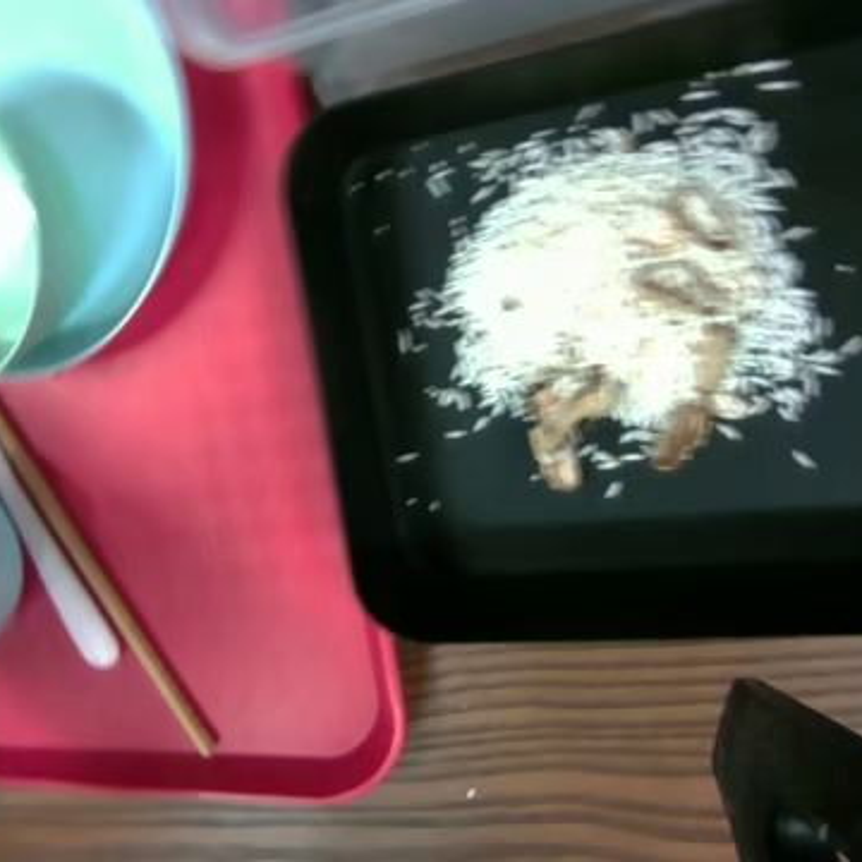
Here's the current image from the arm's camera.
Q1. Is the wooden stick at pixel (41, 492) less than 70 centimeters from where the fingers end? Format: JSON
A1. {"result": true}

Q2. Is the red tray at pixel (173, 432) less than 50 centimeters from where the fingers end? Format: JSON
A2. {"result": true}

